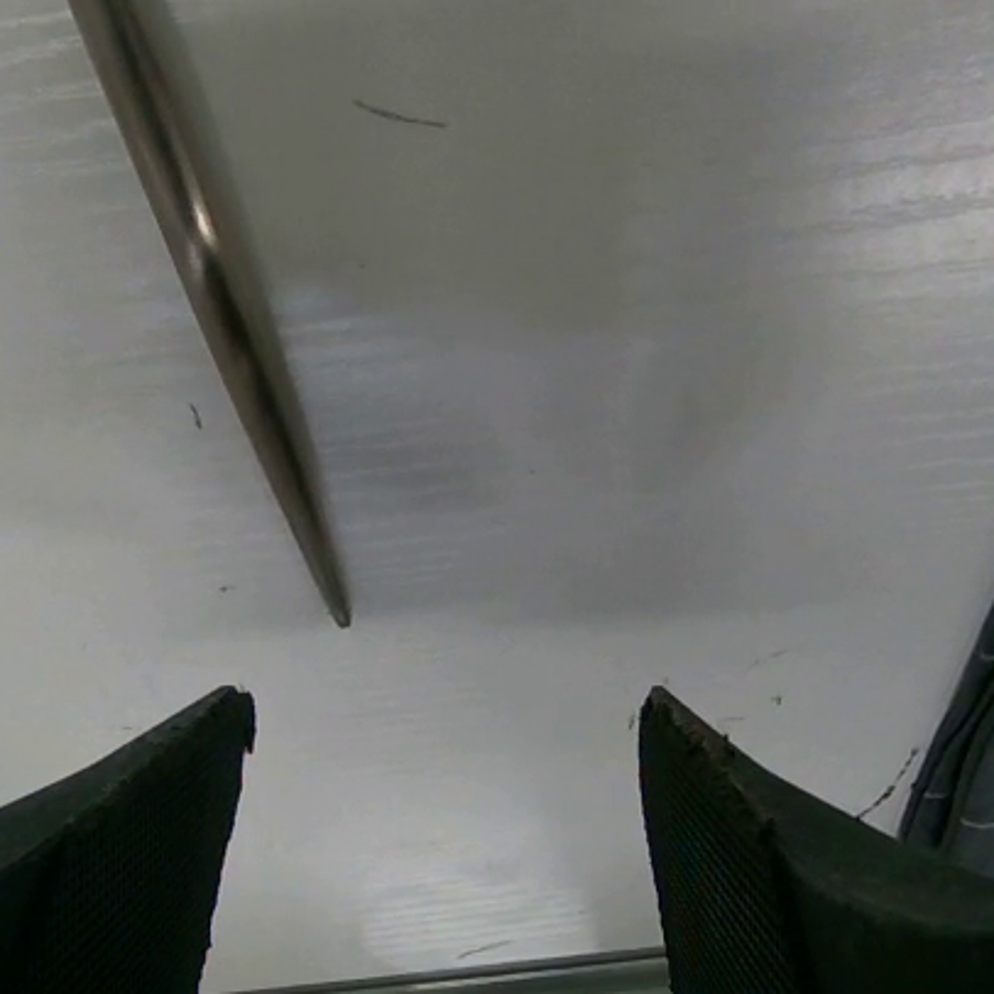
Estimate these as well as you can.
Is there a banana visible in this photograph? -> No, there is no banana visible in the photograph.
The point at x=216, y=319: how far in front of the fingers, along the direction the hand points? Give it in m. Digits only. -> 0.036
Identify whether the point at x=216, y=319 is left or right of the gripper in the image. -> left
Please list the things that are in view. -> Tapered metal rod, two dark gripper fingers, marked pale surface, dark fabric, metallic edge
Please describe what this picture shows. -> The picture shows a slender, shiny metal object with a tapered end lying on a glossy, pale, scuffed surface, with two dark textured gripper fingers in the foreground and dark fabric at the right edge.
